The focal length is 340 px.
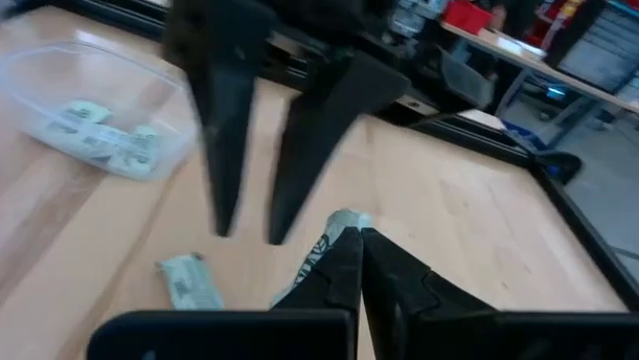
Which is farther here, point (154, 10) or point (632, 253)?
point (632, 253)

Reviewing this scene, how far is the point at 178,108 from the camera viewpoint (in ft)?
1.149

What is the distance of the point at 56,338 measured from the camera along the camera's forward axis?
175 mm

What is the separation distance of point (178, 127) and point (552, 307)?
0.406 metres

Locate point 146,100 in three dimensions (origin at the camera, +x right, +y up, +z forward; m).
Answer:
(-0.173, 0.079, 0.342)

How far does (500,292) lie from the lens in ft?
1.029

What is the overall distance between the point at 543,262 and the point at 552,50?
2.206 m

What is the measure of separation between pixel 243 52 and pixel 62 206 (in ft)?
0.658

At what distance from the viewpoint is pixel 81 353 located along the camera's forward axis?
17.4 cm

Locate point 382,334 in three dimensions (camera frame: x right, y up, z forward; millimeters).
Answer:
(15, -36, 79)

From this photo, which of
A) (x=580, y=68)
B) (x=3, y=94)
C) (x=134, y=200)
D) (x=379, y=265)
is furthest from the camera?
(x=580, y=68)

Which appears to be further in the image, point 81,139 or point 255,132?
point 255,132

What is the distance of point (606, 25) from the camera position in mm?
1825

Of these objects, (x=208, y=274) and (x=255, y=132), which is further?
(x=255, y=132)

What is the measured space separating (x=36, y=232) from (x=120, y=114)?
140 millimetres

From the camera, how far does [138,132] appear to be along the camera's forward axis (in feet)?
0.982

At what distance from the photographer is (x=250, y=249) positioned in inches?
10.05

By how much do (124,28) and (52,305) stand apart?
37.1cm

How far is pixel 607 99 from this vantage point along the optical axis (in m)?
2.039

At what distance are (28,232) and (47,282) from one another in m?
0.039

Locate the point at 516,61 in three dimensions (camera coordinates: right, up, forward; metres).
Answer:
(1.140, 0.688, 1.930)

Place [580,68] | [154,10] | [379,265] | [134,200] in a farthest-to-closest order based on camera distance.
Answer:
[580,68], [154,10], [134,200], [379,265]

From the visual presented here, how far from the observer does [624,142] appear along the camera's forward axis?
443.7 centimetres
